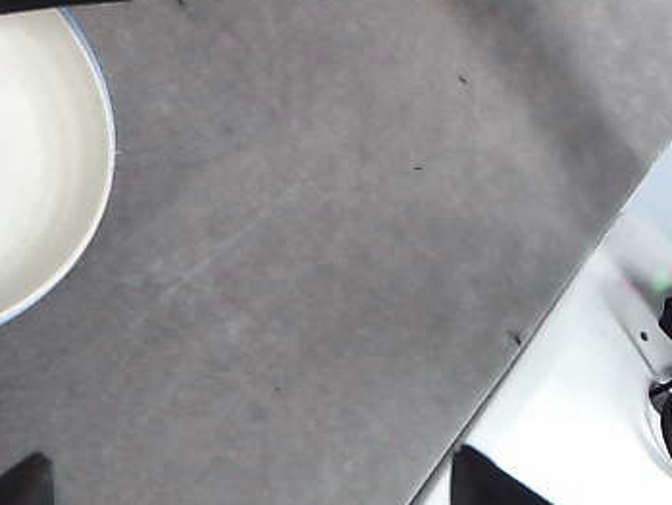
The camera depth at the surface at x=203, y=480 is 354mm.
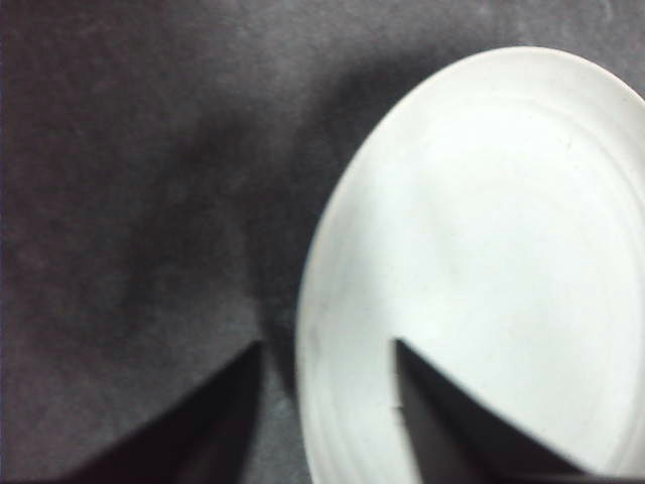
The camera depth at the white plate at pixel x=483, y=252 is 186mm.
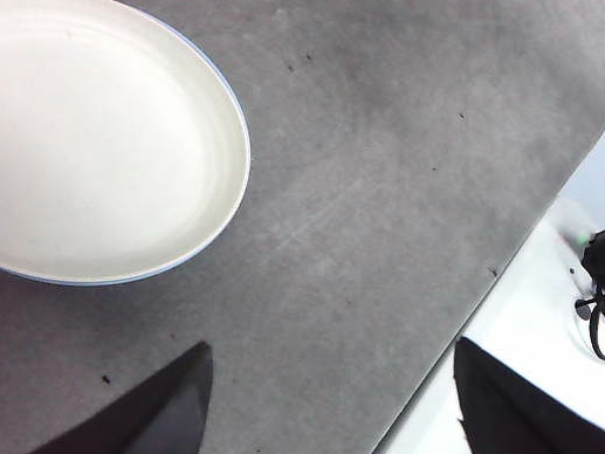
The camera depth at the white plate at pixel x=82, y=135 is 335mm.
